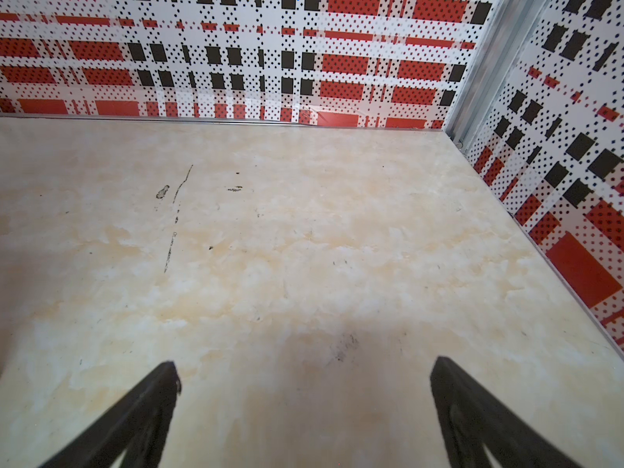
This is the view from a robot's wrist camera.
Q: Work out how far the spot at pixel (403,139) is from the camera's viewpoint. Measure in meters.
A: Roughly 0.389 m from the viewpoint.
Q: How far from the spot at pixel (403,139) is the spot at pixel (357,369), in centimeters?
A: It's about 31.6 cm.
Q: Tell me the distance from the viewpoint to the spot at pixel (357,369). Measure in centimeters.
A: Roughly 18.1 cm.
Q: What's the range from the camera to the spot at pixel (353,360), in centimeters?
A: Maybe 18.4 cm.
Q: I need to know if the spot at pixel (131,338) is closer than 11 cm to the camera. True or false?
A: False.
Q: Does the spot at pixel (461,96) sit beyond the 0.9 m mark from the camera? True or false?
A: False.
